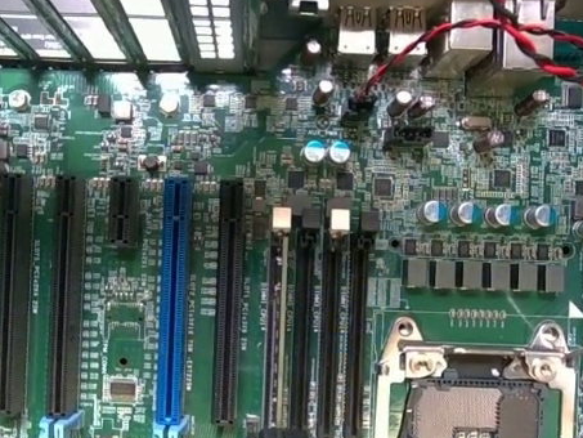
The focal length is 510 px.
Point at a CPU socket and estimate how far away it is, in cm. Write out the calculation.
Location: (478, 430)
Edges: (373, 420), (574, 429)
Size in the image = sqrt((574 - 373)**2 + (429 - 420)**2) = 201 px
Actual size ~ 7.7 cm
Distance from the camera = focal length * actual size / size in the image = 510 * 7.7 / 201 = 19.5 cm
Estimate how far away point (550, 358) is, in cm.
19.0
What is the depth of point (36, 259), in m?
0.194
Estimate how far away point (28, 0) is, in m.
0.147
